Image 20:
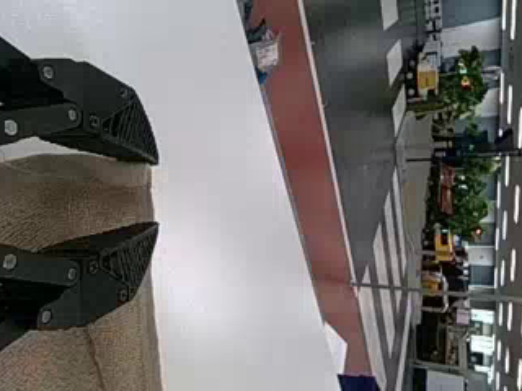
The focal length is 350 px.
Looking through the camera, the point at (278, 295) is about 47 cm away.
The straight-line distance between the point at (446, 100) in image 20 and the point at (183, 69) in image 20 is 899 cm.
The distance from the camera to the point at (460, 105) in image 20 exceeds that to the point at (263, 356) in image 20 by 753 cm.
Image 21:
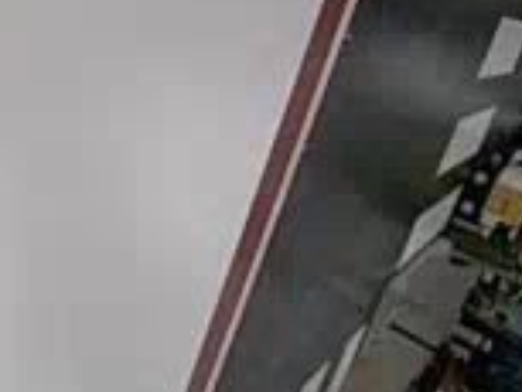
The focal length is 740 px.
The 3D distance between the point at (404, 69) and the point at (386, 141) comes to 53 cm.
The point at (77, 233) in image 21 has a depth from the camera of 42 cm.
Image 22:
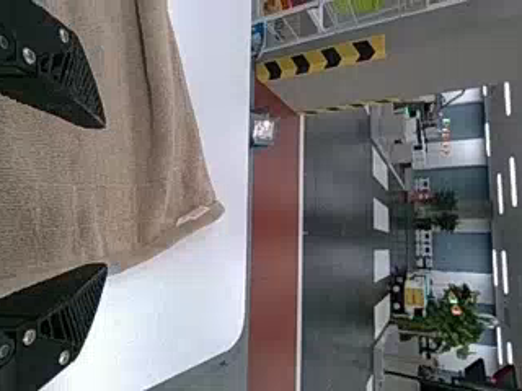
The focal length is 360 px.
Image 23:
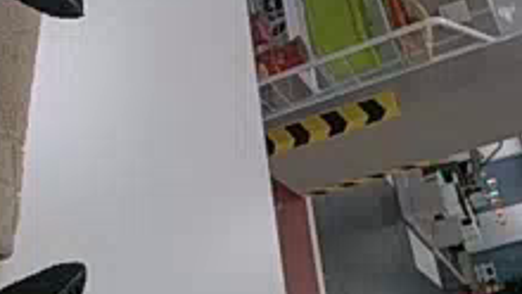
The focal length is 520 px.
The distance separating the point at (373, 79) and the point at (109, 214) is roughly 162 cm.
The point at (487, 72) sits 217 cm from the camera.
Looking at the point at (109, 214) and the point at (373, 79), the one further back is the point at (373, 79).
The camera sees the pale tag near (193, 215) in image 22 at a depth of 36 cm.
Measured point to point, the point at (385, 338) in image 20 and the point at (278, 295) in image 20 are 555 cm apart.
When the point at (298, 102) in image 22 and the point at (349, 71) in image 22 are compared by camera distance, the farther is the point at (298, 102) in image 22.
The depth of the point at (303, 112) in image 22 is 299 cm.
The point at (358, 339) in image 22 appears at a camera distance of 495 cm.
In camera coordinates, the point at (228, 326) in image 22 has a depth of 43 cm.
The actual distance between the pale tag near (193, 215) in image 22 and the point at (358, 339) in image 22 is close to 518 cm.
